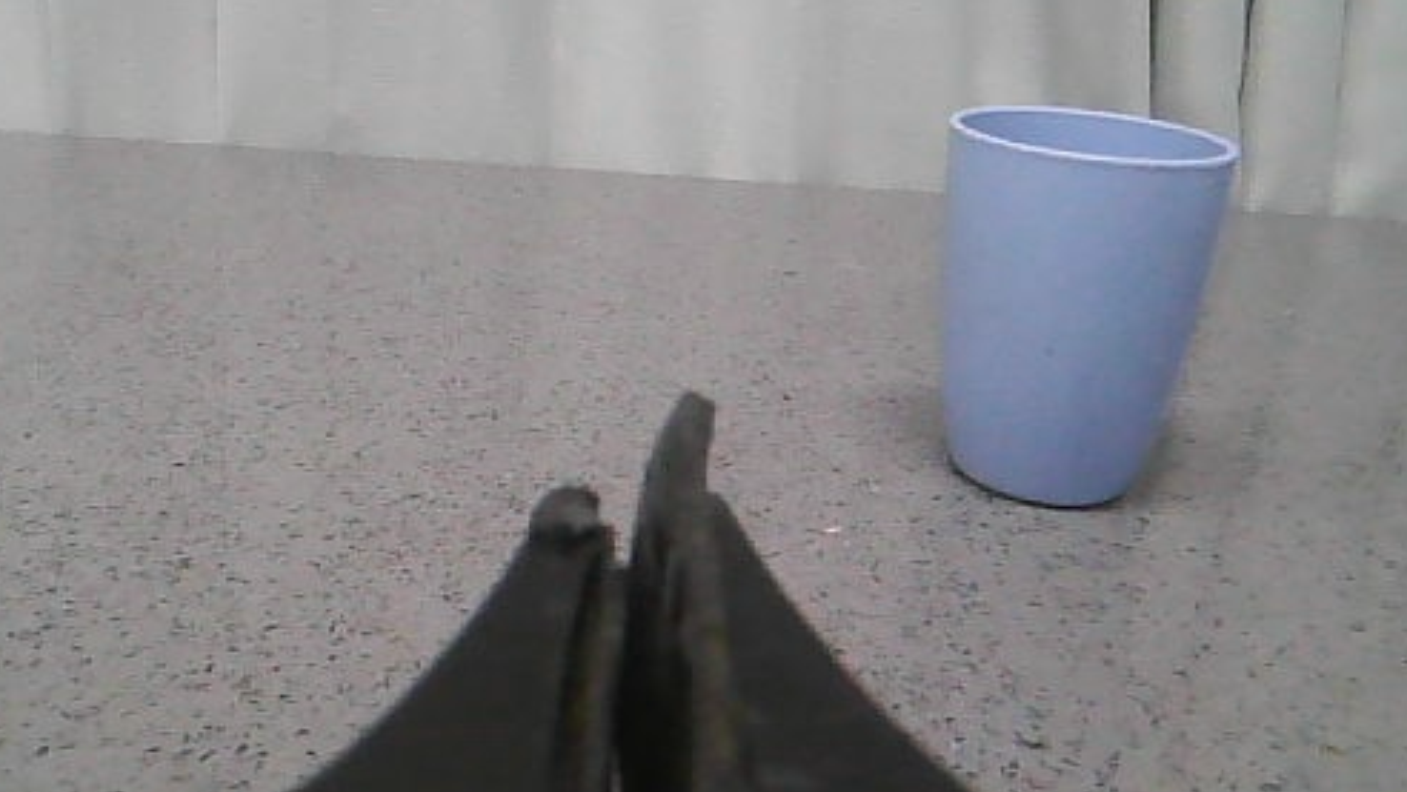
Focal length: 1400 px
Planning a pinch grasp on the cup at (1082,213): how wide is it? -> Close to 69 mm.
